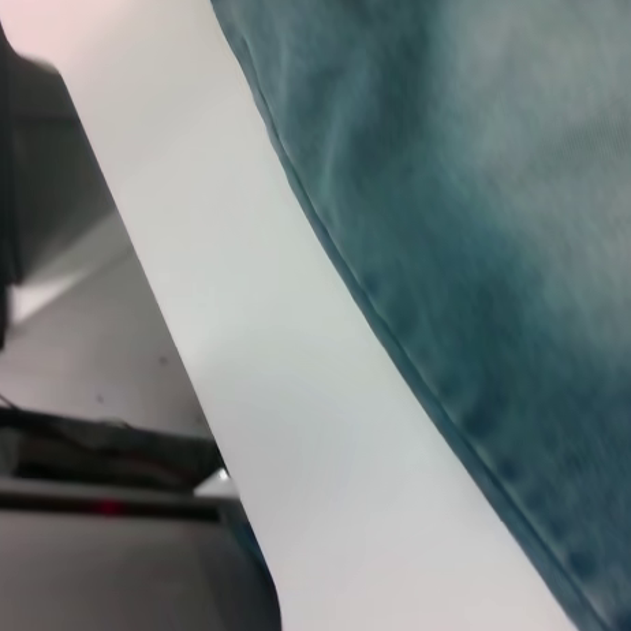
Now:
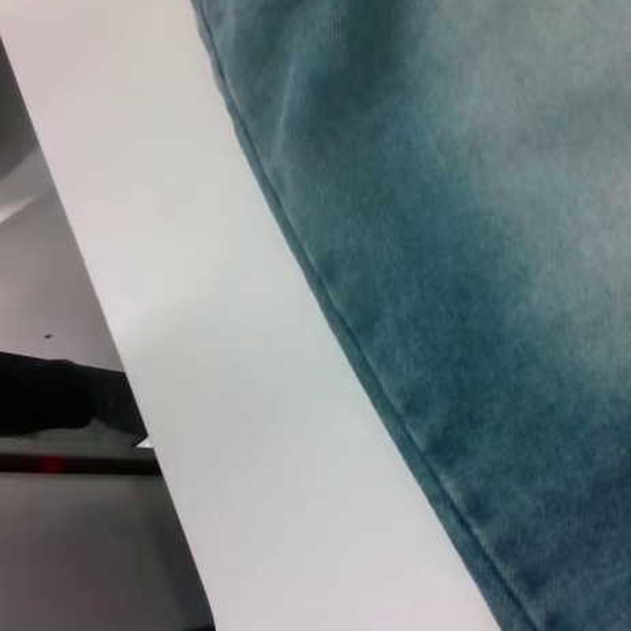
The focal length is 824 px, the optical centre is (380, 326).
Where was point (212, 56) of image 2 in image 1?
[267, 121]
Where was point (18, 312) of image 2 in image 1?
[73, 376]
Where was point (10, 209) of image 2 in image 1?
[72, 277]
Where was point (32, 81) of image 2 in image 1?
[109, 151]
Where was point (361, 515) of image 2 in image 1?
[409, 492]
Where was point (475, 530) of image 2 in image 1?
[507, 489]
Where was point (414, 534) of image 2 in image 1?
[456, 504]
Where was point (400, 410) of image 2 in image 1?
[438, 395]
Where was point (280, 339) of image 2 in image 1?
[333, 349]
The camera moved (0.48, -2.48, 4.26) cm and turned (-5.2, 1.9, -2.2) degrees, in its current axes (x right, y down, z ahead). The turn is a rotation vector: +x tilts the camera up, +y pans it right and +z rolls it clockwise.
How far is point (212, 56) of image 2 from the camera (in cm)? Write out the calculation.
In image 1: (267, 121)
Lens distortion: small
Without the rotation = (267, 121) rotated by (5.2, -1.9, 2.2) degrees = (245, 33)
Disparity in x = 245 − 212 = 33 px
Pixels from centre = 245 − 380 = -135 px
Depth = (focal length × move right − pixels from centre × move ahead) ÷ disparity = (824 × 0.48 − (-135) × 4.26) ÷ 33 = (395.52 − (-575.1)) ÷ 33 = 970.62 ÷ 33 = 29.4 cm
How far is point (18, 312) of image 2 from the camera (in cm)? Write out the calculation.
In image 1: (73, 376)
Lens distortion: small
Without the rotation = (73, 376) rotated by (5.2, -1.9, 2.2) degrees = (41, 289)
Disparity in x = 41 − 18 = 23 px
Pixels from centre = 41 − 380 = -339 px
Depth = (focal length × move right − pixels from centre × move ahead) ÷ disparity = (824 × 0.48 − (-339) × 4.26) ÷ 23 = (395.52 − (-1444.14)) ÷ 23 = 1839.66 ÷ 23 = 80.0 cm
